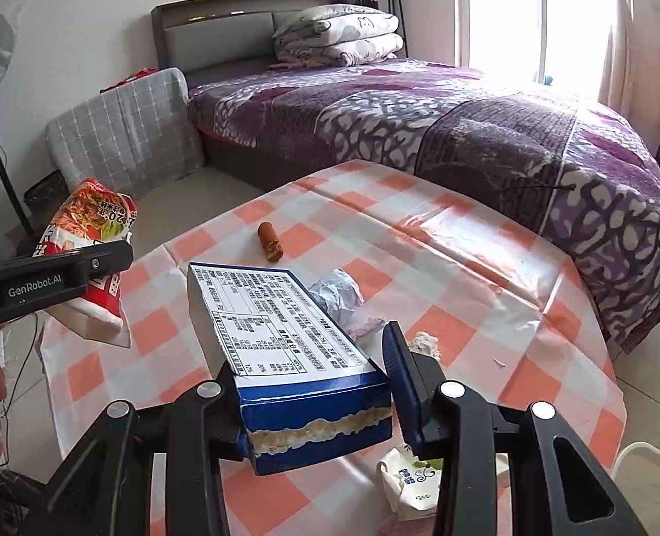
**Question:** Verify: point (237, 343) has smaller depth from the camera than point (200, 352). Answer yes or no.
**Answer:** yes

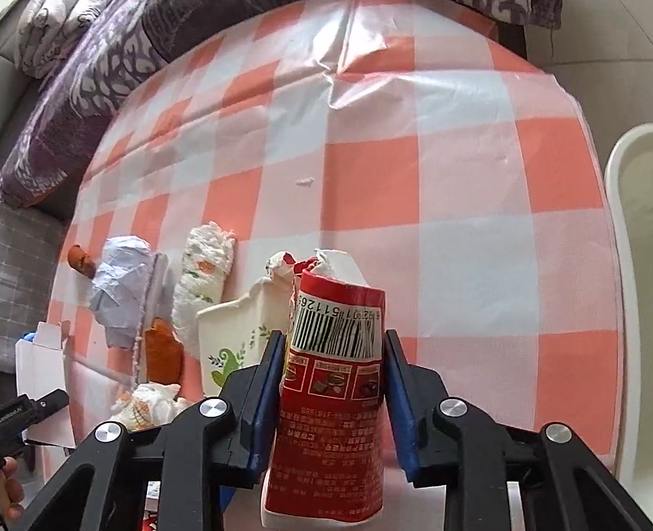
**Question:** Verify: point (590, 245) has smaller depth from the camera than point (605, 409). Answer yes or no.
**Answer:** no

